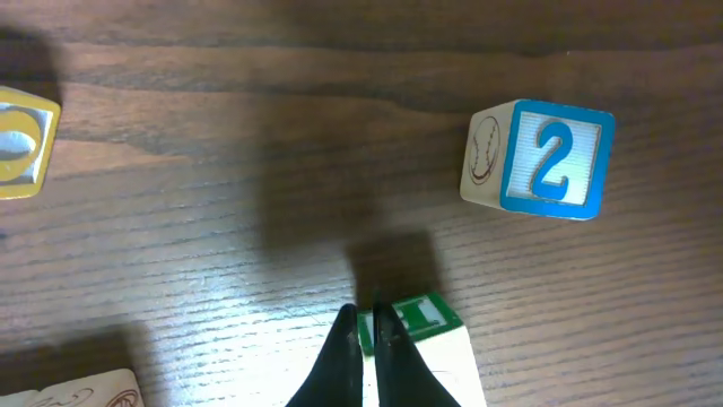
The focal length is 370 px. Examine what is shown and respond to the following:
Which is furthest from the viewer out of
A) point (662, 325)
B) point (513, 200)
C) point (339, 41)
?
point (662, 325)

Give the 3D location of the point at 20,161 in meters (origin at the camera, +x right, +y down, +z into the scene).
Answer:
(-0.096, -0.012, 0.103)

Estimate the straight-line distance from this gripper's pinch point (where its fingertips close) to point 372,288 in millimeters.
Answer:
33

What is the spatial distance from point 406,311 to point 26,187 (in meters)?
0.121

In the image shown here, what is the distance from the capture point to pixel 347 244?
4.93 inches

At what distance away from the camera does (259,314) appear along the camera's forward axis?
4.91 inches

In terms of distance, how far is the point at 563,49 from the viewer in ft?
0.413

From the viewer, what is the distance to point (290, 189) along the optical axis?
0.122 metres

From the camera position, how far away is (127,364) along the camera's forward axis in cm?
12.2

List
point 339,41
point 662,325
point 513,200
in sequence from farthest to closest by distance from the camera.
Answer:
1. point 662,325
2. point 339,41
3. point 513,200

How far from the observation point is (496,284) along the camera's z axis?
0.132 m

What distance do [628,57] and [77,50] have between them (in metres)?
0.183

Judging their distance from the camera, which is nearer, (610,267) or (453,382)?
(453,382)

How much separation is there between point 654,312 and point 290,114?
154 mm

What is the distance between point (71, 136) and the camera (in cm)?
11.4

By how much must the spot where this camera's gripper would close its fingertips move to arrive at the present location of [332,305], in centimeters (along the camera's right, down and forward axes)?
(-0.9, 0.1, 3.2)

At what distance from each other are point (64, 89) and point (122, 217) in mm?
43

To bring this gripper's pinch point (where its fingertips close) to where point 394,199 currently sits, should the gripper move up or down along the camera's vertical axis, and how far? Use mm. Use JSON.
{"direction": "up", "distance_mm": 36}

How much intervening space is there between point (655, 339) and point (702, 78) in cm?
9.8

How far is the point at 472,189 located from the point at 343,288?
2.14 inches

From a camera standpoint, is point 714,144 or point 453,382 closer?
point 453,382

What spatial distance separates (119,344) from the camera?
12.1cm

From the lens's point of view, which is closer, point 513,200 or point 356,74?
point 513,200

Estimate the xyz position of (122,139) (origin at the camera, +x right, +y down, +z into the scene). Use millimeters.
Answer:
(-75, -20, 115)

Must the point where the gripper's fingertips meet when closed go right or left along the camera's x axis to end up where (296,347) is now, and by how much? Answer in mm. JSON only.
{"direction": "left", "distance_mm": 21}

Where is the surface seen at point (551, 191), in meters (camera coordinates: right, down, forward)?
(0.052, -0.003, 0.098)

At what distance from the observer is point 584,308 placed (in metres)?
0.136
